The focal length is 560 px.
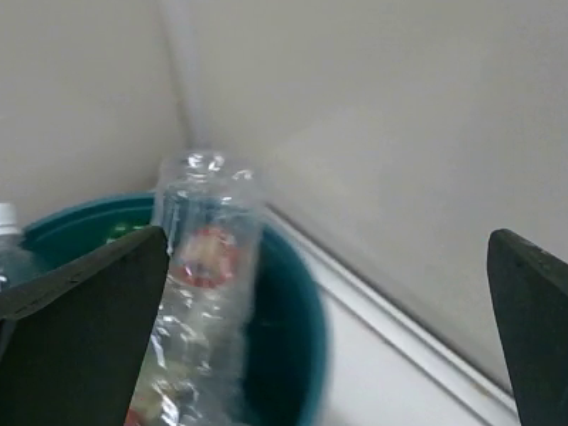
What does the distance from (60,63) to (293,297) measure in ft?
1.473

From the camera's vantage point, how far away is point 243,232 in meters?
0.330

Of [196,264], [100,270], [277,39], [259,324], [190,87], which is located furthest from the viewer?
[190,87]

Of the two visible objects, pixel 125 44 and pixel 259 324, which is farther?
pixel 125 44

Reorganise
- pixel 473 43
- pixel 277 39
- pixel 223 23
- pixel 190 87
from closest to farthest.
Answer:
pixel 473 43
pixel 277 39
pixel 223 23
pixel 190 87

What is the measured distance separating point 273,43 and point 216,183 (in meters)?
0.308

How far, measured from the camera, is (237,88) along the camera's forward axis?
0.699 metres

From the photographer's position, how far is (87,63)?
0.683 metres

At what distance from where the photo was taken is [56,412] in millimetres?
102

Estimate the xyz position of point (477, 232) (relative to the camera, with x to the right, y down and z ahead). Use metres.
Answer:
(0.175, 0.018, 0.492)

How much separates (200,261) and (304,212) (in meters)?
0.423

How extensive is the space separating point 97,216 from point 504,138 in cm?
30.4

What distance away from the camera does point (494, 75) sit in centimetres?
38.5

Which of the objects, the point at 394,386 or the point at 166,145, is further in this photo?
the point at 166,145

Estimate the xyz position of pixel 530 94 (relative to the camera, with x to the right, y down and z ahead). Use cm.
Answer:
(17.3, -8.3, 37.0)

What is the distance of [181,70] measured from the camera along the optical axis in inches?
30.26

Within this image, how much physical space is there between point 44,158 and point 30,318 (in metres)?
0.679

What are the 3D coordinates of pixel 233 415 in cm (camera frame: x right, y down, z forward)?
(-2.8, 11.5, 33.3)

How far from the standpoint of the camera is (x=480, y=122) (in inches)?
16.55

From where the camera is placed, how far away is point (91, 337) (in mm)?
114

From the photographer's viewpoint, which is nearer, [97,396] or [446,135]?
[97,396]

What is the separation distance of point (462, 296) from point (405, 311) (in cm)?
10.8

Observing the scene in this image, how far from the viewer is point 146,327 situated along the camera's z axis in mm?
144
